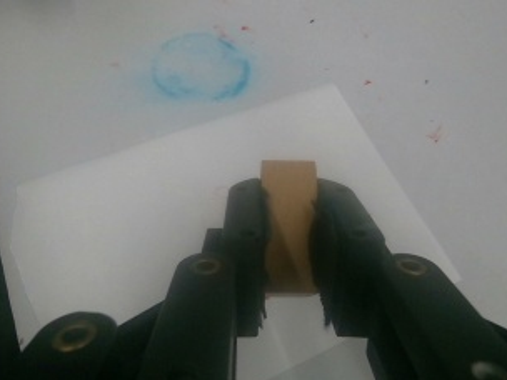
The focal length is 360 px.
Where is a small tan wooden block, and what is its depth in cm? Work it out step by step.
Position in the image: (289, 219)
Endpoints: (289, 160), (289, 294)
Size in the image = 294 - 160 = 134 px
True size ~ 4.0 cm
Depth = focal length * true size / size in the image = 360 * 4.0 / 134 = 10.7 cm
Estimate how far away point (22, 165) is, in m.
0.153
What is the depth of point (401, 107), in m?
0.181
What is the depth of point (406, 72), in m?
0.191
